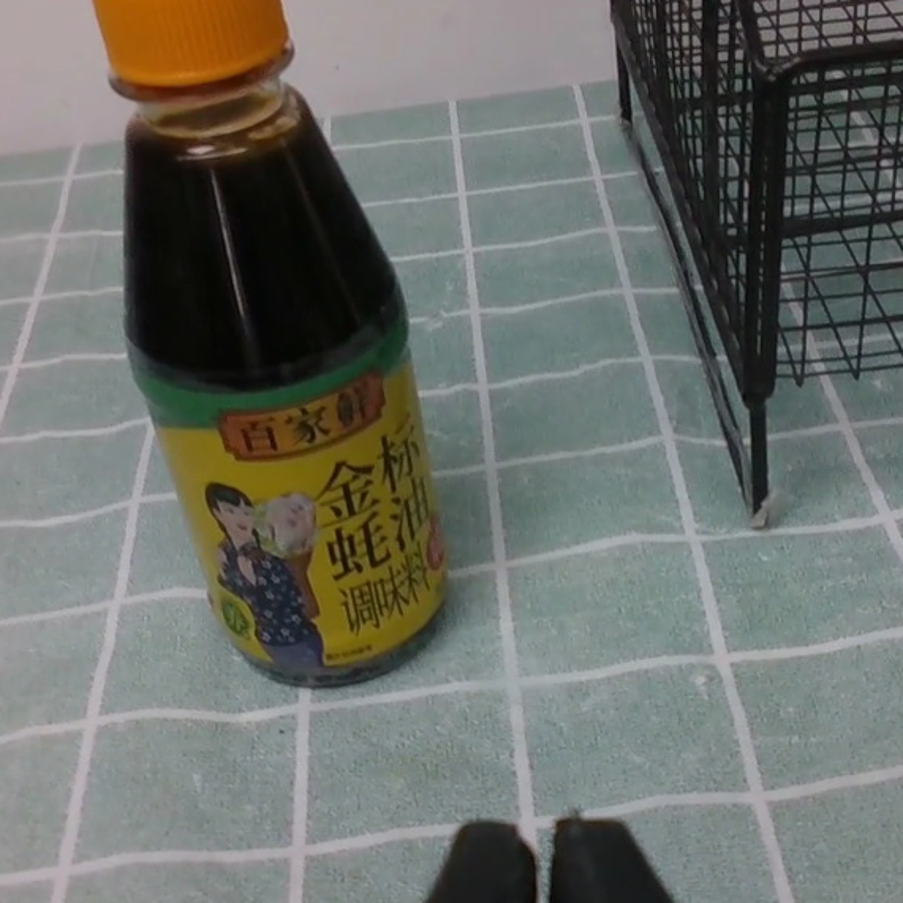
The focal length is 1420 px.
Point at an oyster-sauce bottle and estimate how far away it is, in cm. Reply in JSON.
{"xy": [290, 394], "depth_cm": 26.7}
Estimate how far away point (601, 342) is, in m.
0.42
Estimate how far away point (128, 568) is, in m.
0.36
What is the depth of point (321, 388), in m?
0.27
